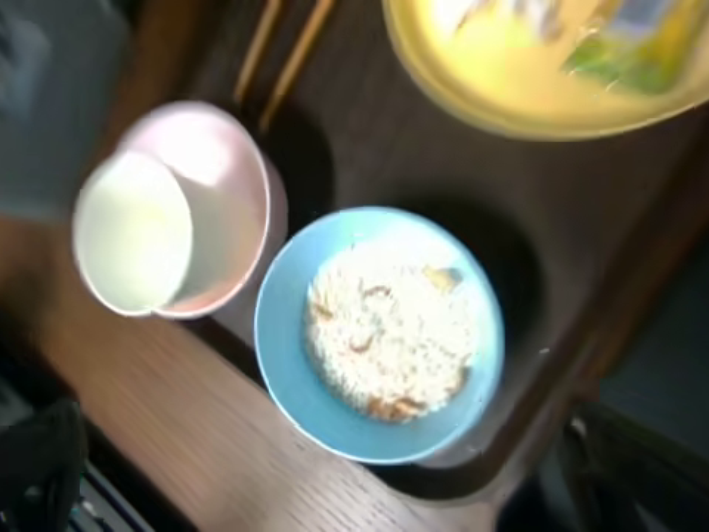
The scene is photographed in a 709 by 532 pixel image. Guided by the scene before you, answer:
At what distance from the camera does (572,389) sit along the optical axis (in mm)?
234

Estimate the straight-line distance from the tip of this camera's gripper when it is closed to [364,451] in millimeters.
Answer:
144

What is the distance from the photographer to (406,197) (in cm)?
26.6

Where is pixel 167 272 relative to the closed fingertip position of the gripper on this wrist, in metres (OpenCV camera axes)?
(-0.082, -0.031, 0.130)

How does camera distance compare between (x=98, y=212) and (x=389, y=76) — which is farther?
(x=389, y=76)

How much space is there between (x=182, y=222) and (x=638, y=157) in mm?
212

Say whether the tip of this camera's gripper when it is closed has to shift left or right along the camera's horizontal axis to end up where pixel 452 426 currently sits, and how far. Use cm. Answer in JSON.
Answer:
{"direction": "right", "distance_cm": 5.2}

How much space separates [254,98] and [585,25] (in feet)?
0.60

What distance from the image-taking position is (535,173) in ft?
0.80

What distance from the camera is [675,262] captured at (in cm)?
22.5

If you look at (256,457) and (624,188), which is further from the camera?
(256,457)

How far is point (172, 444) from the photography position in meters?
0.32

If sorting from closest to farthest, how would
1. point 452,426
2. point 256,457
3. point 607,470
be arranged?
point 607,470
point 452,426
point 256,457

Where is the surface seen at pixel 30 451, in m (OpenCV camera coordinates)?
(-0.053, 0.031, 0.074)

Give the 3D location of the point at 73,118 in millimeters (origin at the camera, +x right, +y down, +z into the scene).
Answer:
(-205, -107, 331)

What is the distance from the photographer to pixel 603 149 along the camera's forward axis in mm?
235

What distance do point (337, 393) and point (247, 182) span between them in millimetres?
126

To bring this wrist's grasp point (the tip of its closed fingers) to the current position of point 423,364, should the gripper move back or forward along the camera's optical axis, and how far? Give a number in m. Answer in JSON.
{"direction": "forward", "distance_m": 0.157}

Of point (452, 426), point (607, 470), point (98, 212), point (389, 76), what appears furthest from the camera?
point (389, 76)

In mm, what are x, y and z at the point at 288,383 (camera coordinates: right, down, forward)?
(-35, 61, 249)

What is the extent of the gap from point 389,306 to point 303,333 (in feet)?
0.17

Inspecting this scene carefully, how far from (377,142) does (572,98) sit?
3.86 inches

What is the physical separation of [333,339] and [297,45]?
0.18 m

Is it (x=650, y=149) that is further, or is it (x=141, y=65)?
(x=141, y=65)

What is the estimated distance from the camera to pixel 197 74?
1.031ft

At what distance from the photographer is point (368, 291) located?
26.5cm

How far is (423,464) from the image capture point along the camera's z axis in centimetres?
26.1
